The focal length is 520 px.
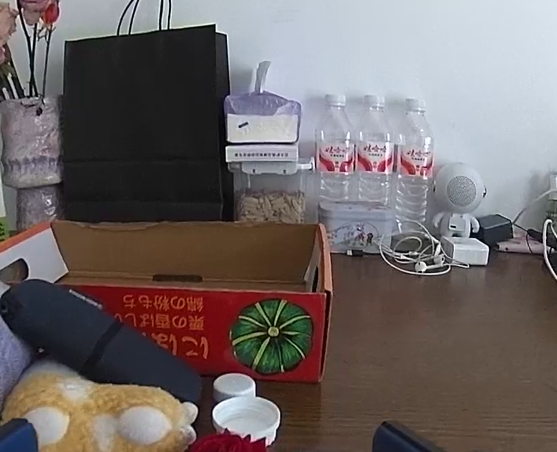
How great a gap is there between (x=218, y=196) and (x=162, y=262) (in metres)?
0.18

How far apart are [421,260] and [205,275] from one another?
293mm

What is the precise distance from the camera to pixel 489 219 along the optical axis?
0.81 meters

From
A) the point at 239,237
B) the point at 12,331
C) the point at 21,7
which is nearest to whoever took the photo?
the point at 12,331

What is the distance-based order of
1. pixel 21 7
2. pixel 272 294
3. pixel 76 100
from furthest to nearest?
pixel 76 100 → pixel 21 7 → pixel 272 294

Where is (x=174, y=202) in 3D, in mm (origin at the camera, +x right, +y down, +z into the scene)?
(-154, -36, 754)

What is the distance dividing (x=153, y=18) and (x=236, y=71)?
0.555ft

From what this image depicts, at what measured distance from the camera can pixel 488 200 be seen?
832 mm

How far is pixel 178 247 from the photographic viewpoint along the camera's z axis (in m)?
0.58

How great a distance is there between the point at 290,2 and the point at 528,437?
0.72 meters

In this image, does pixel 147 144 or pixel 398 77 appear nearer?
pixel 147 144

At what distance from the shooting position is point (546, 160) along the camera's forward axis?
0.81 metres

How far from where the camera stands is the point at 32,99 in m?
0.73

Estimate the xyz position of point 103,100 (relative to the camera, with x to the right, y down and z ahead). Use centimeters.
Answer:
(-26.0, -19.8, 74.0)

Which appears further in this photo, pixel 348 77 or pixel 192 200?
pixel 348 77

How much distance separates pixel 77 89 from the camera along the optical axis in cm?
73.9

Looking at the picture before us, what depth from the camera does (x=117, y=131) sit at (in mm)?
745

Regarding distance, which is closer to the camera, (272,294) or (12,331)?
(12,331)

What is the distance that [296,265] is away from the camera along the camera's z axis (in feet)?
1.90

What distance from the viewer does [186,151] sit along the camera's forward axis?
0.74 meters

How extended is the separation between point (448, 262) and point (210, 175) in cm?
35.2

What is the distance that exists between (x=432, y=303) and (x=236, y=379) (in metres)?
0.27

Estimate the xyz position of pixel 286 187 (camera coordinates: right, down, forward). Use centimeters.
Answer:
(1.2, -5.5, 74.1)
